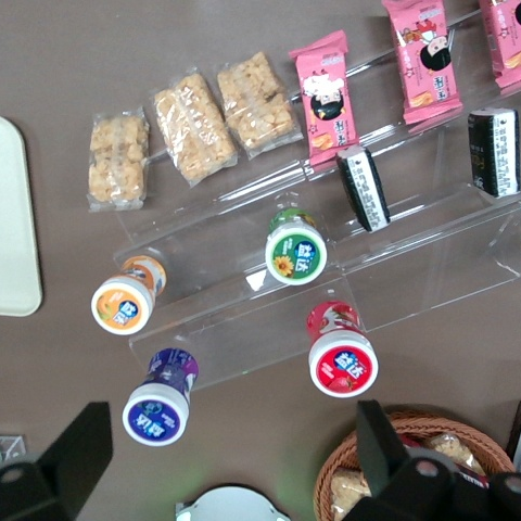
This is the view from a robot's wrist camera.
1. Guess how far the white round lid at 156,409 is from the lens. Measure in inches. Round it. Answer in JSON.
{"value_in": 14}
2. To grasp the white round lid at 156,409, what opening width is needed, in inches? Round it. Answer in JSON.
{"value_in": 2}
